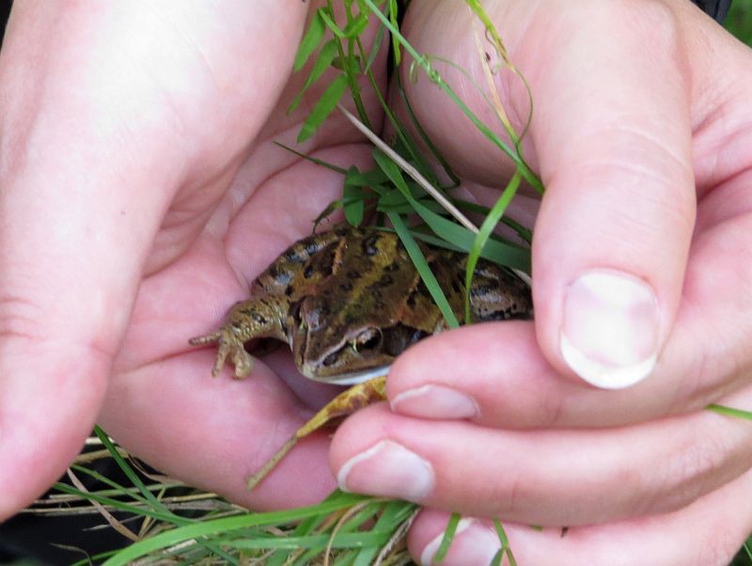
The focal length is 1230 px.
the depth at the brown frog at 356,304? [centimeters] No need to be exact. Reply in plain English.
Relative to the camera, the brown frog at 356,304 sits at a depth of 18 cm.
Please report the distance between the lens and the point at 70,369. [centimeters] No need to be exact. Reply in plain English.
From where the picture was taken, the point at 70,369 is about 13 cm away.
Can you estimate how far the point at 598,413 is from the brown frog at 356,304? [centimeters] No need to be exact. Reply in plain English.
Going straight from the brown frog at 356,304 to the point at 598,413 covers 4 cm.
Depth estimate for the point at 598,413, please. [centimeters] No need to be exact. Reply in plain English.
In camera coordinates, the point at 598,413 has a depth of 15 cm.
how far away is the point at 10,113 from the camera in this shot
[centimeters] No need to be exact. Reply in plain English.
The estimated depth of the point at 10,113 from the camera is 15 cm.
